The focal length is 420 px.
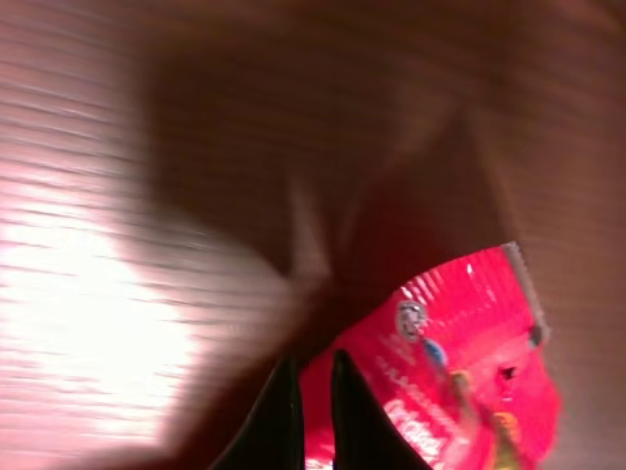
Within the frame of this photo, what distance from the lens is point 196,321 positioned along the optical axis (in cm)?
11.3

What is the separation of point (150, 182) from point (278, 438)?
64 mm

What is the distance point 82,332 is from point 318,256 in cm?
6.4

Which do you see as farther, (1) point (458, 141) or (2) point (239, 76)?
(1) point (458, 141)

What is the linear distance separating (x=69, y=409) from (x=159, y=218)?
0.199 ft

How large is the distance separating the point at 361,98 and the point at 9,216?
8.5 centimetres

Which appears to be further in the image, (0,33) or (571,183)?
(571,183)

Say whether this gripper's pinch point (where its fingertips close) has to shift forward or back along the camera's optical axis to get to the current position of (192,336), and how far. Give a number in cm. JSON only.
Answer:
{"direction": "forward", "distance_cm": 2.0}

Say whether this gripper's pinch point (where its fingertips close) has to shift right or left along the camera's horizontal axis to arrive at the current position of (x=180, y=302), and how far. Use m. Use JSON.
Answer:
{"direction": "left", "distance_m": 0.033}

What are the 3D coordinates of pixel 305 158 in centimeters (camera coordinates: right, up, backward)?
(-0.2, 1.9, -10.4)

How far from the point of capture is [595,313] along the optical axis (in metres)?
0.15

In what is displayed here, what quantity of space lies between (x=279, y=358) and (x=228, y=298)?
1.02 inches

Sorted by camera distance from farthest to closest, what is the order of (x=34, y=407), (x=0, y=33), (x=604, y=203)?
(x=604, y=203), (x=34, y=407), (x=0, y=33)

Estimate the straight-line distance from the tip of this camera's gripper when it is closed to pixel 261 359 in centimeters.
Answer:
3.1

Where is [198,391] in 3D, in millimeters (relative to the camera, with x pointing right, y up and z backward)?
(-33, -45, -122)

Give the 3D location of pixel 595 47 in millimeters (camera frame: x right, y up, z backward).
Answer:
(76, 50, -114)

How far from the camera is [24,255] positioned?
9.5 cm

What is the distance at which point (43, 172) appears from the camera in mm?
90

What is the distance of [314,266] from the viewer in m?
0.12

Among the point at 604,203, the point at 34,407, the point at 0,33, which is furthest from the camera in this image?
the point at 604,203

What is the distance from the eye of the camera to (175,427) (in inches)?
4.90

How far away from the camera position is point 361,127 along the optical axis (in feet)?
0.34

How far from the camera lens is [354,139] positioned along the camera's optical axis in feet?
0.35

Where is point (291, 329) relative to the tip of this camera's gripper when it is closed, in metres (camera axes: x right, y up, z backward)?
(-0.004, 0.007, -0.027)

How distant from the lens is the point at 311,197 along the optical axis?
4.27 inches

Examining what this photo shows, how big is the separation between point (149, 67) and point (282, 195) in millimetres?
41
